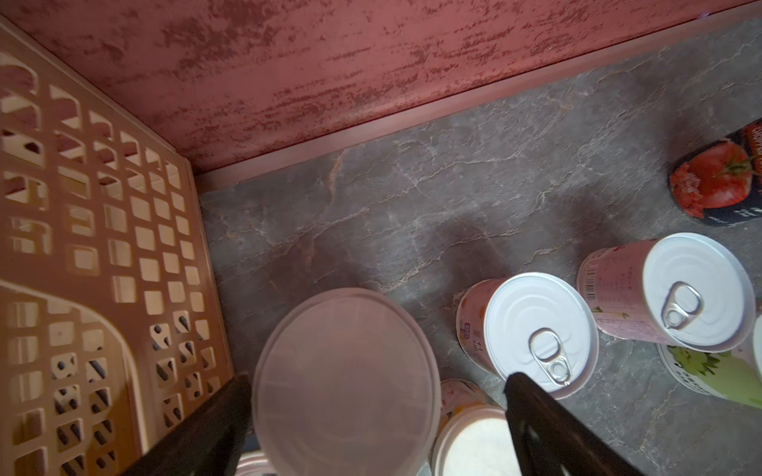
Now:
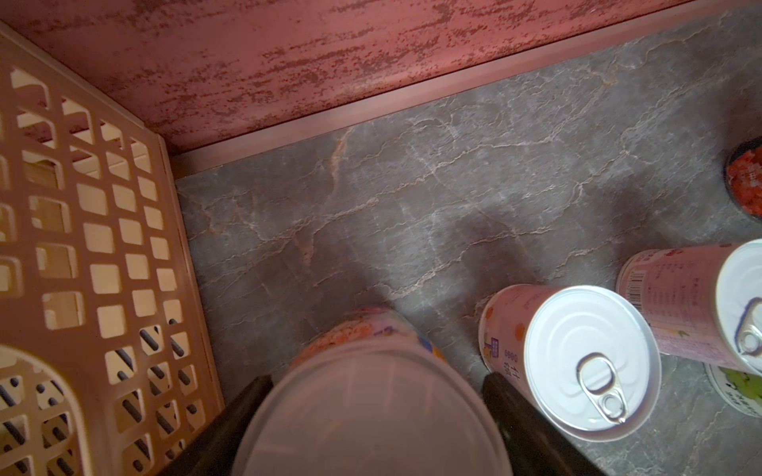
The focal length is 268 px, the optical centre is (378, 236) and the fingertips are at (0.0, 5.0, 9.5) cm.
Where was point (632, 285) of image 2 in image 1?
[588, 277]
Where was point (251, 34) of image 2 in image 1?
[264, 79]
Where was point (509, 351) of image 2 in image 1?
[476, 330]
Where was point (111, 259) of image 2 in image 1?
[153, 255]
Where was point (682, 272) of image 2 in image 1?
[622, 263]
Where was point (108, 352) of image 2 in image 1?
[152, 325]
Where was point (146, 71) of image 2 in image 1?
[182, 109]
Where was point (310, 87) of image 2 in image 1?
[312, 117]
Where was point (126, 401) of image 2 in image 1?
[162, 367]
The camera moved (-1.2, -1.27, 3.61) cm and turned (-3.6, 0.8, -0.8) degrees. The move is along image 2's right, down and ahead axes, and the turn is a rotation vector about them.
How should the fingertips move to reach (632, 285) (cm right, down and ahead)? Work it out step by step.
Same point in image 1: (588, 277)
Lens distortion: small
Corrected for the turn = (588, 277) rotated by (3.6, -0.8, 0.8) degrees = (580, 262)
Shift in x = 580 - 632 = -52 px
Pixels from centre = 580 - 378 = 202 px
Depth = (focal length × move right - pixels from centre × move ahead) / shift = (268 × (-1.2) - 202 × 3.61) / (-52) = (-321.6 - 729.22) / (-52) = -1050.82 / (-52) = 20.2 cm
Right of the camera ≈ 19.3 cm
Down from the camera ≈ 3.5 cm
Offset = (right, down, depth) - fingertips = (19.3, 3.5, 20.2) - (0.0, 5.0, 9.5) = (19.3, -1.5, 10.7) cm
Between the fingers? no
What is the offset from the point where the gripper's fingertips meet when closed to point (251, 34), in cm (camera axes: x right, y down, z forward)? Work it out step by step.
Same point in image 1: (264, 79)
Lens distortion: small
Corrected for the turn = (264, 79) rotated by (3.6, -0.8, 0.8) degrees = (257, 53)
Shift in y = 53 - 34 = 19 px
Pixels from centre = 53 - 236 = -183 px
Depth = (focal length × move down - pixels from centre × move ahead) / shift = (268 × (-1.27) - (-183) × 3.61) / 19 = (-340.36 - (-660.63)) / 19 = 320.27 / 19 = 16.9 cm
Right of the camera ≈ -8.1 cm
Down from the camera ≈ -12.0 cm
Offset = (right, down, depth) - fingertips = (-8.1, -12.0, 16.9) - (0.0, 5.0, 9.5) = (-8.1, -17.0, 7.4) cm
Between the fingers? no
